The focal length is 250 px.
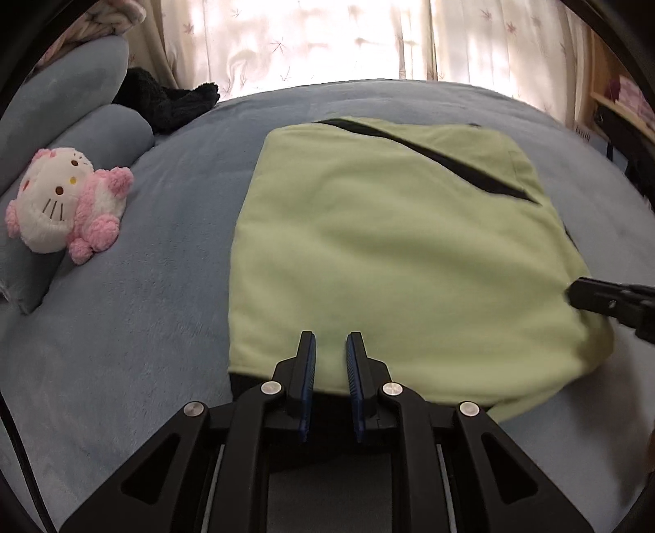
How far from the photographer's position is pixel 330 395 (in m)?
0.105

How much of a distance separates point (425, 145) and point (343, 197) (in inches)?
4.72

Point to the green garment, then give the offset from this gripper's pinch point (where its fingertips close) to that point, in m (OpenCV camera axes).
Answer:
(393, 263), offset (0.037, -0.042, 0.001)

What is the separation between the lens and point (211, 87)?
1.928 ft

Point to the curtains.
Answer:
[328, 41]

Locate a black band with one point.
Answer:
[483,180]

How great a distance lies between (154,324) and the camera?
0.163 metres

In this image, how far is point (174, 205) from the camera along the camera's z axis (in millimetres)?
261

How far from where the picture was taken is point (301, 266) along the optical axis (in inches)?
5.30

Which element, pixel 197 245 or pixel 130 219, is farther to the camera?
pixel 130 219

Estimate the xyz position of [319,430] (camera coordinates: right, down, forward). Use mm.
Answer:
(-3, 77, 109)

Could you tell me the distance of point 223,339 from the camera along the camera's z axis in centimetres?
15.3

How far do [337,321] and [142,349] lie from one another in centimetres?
15.3

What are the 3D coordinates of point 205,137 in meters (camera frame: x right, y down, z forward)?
(-0.242, -0.281, 0.407)

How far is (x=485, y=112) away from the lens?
16.33 inches

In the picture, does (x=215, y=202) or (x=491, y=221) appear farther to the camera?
(x=215, y=202)

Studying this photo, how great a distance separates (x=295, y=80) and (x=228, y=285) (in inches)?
36.26

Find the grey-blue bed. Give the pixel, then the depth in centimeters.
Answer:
(123, 328), 16.1 centimeters

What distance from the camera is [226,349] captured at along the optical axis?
0.148 m

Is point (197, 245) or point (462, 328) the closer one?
point (462, 328)

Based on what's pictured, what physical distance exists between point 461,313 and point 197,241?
22.3cm
